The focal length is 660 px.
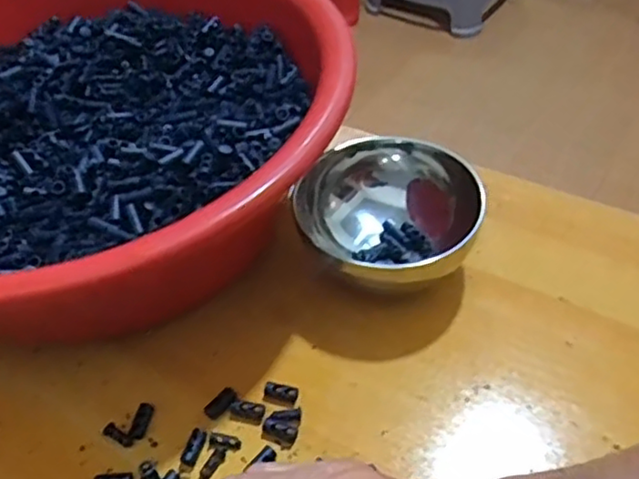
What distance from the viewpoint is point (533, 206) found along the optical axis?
459 mm

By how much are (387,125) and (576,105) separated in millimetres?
459

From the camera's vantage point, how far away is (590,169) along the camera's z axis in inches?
60.55

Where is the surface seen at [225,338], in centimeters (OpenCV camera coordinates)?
(-5.7, 5.9, 39.8)

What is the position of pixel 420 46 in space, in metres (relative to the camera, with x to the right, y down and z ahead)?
(0.247, -0.473, 1.624)

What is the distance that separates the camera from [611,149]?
4.906 feet

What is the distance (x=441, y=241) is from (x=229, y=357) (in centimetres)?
14.8

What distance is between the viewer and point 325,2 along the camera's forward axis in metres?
0.425

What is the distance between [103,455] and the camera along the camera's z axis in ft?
1.136

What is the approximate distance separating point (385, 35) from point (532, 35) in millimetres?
353

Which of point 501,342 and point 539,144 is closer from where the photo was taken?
point 501,342

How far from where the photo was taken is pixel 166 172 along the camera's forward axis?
1.201 feet

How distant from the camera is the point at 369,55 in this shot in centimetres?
168.6

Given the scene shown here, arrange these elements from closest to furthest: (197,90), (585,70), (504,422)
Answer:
(504,422) → (197,90) → (585,70)

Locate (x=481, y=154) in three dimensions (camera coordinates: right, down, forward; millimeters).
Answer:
(404, -213, 1656)

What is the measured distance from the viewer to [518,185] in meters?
0.467

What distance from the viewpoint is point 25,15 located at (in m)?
0.507

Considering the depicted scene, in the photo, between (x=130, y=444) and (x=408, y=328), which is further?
(x=408, y=328)

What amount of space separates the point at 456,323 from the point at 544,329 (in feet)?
0.165

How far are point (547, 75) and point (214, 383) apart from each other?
1.373 metres

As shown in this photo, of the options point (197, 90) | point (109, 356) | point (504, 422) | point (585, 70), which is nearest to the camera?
point (504, 422)

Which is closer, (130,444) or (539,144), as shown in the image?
(130,444)

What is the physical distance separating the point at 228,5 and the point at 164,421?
302 millimetres
